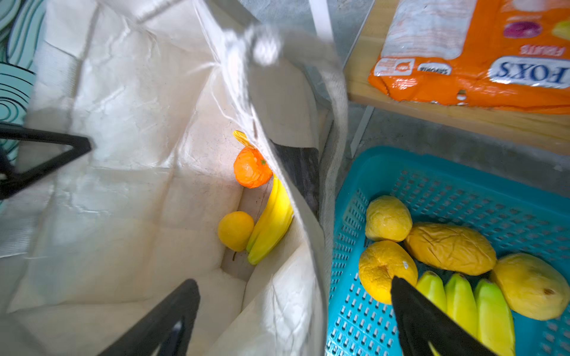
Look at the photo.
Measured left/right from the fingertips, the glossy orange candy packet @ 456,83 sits 12.3 cm to the right.
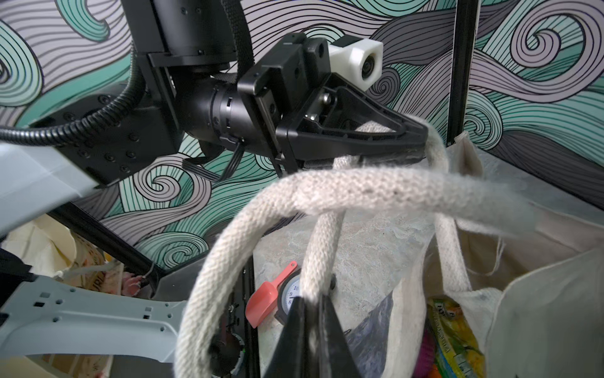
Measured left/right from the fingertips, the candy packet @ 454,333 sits 19.2 cm to the right.
